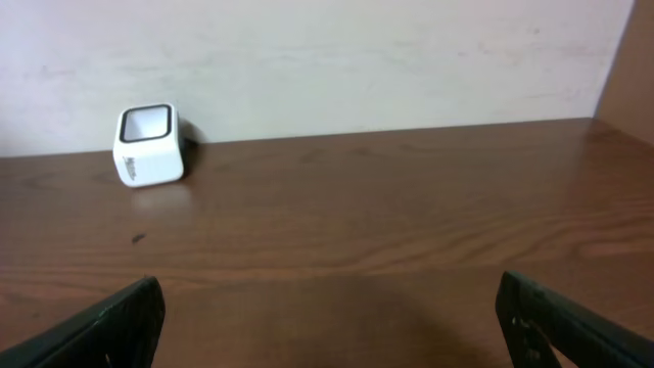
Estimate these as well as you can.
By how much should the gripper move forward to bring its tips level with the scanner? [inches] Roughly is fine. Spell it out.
Fourteen inches
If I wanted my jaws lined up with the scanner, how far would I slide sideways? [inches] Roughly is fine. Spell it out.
Ten inches left
